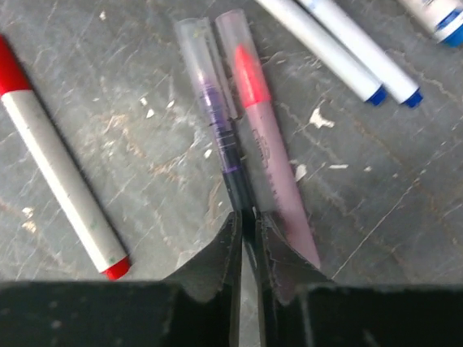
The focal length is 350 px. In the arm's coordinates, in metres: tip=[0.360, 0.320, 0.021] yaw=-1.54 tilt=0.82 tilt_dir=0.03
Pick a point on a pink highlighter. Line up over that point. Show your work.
Pink highlighter: pixel (232, 23)
Where the gripper would land: (250, 214)
Offset right in the image ~ -0.007 m
Offset up in the image ~ 0.082 m
Image right, in the arm's axes = (cos(yaw), sin(yaw)) = (cos(-1.54), sin(-1.54)) = (0.031, -1.000)
Image up, in the arm's axes = (-sin(yaw), cos(yaw)) = (1.000, 0.031)
Move = offset right * image right + offset up * image up = -0.007 * (0.031, -1.000) + 0.082 * (1.000, 0.031) = (0.082, 0.010) m
Goal = tip + move = (0.360, 0.320) + (0.082, 0.010) = (0.442, 0.330) m
Length of the move = sqrt(0.082**2 + 0.010**2) = 0.083 m
Lined up already (within 0.02 m)? 0.083 >= 0.02, so no
